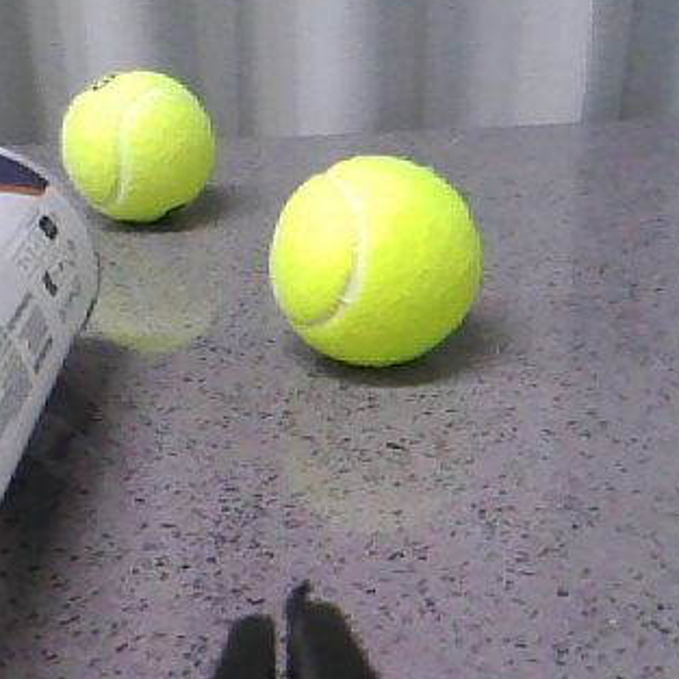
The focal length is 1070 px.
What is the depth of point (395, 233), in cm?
31.5
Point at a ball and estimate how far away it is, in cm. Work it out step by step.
Pixel: (374, 248)
Edge pixels: (300, 335), (450, 184)
Apparent span = sqrt((450 - 300)**2 + (335 - 184)**2) = 213 px
Real span ~ 6.6 cm
Depth = focal length * real span / apparent span = 1070 * 6.6 / 213 = 33.2 cm
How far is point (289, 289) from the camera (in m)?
0.33
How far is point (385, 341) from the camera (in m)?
0.33
